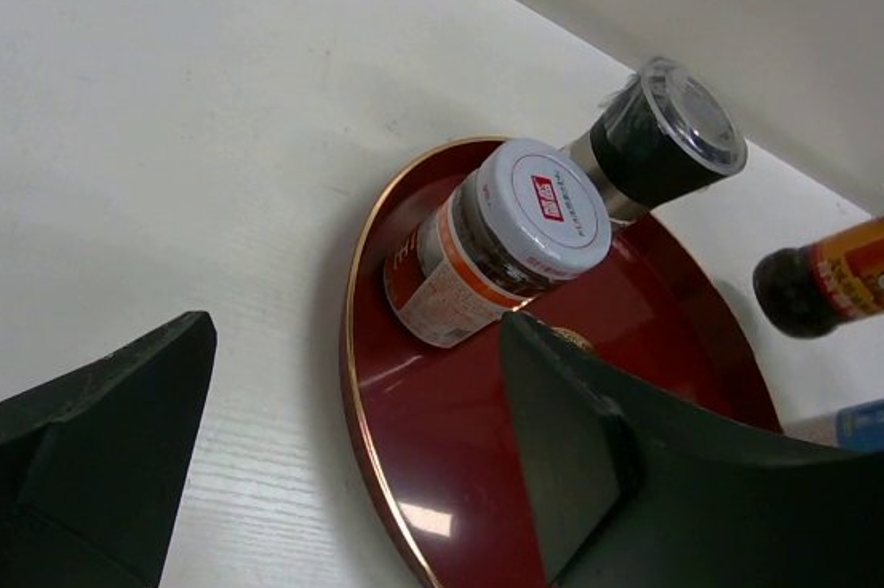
- The jar at x=521, y=227 — how wide is it in reality?
Options: 10 cm | 6 cm
- 6 cm
- I want to know how far the jar at x=521, y=227 is from the camera.
Options: 7 cm | 13 cm | 23 cm
- 23 cm
- Before I go further, how long is the jar at x=521, y=227?
Options: 18 cm | 32 cm | 56 cm | 10 cm
- 10 cm
